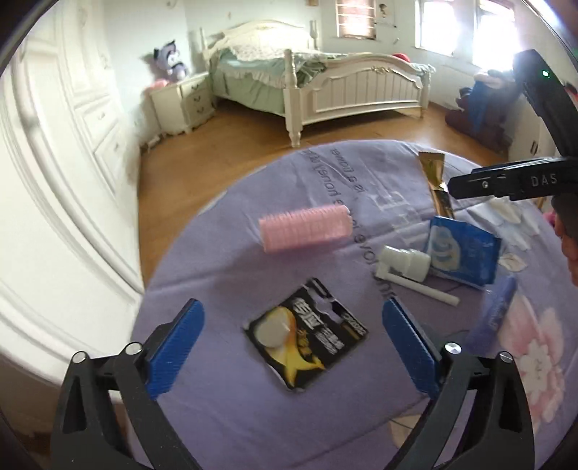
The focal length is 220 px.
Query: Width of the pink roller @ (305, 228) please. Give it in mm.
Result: Around 28 millimetres.
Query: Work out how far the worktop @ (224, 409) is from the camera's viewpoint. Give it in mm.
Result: Around 103 millimetres.
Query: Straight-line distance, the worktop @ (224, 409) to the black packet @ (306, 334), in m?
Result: Around 0.072 metres.
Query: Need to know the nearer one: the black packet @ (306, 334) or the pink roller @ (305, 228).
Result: The black packet.
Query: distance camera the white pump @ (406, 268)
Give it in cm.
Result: Around 14.4 centimetres.
